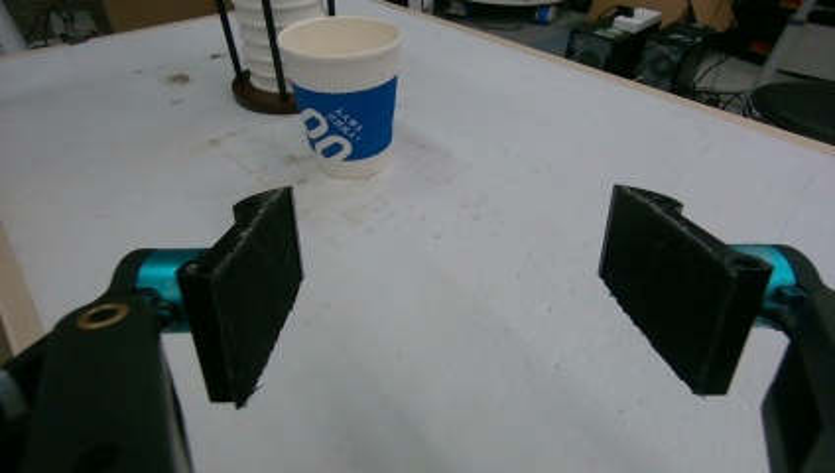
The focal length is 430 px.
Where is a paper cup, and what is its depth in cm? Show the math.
Location: (323, 42)
Edge pixels: (294, 92), (394, 100)
Size in pixels = √((394 - 294)² + (100 - 92)²) = 100 px
Actual size ≈ 6.4 cm
Depth = focal length · actual size / size in pixels = 430 · 6.4 / 100 = 27.5 cm
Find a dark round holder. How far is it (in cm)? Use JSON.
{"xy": [262, 103], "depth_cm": 37.8}
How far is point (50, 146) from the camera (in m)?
0.34
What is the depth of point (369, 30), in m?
0.30
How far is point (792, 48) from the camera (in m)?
1.41
